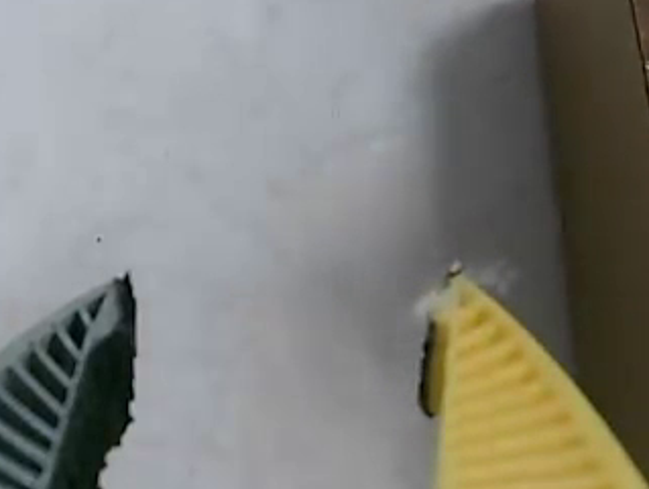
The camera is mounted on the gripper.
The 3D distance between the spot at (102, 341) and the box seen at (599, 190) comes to 13.9 cm.
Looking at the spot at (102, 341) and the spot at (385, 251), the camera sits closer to the spot at (102, 341).
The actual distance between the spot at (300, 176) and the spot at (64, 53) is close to 7.2 cm.
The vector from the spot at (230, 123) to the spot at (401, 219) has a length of 5.0 cm.
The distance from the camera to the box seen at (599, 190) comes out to 21.6 cm.
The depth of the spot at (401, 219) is 23.5 cm.
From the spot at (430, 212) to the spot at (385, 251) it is 1.7 cm.
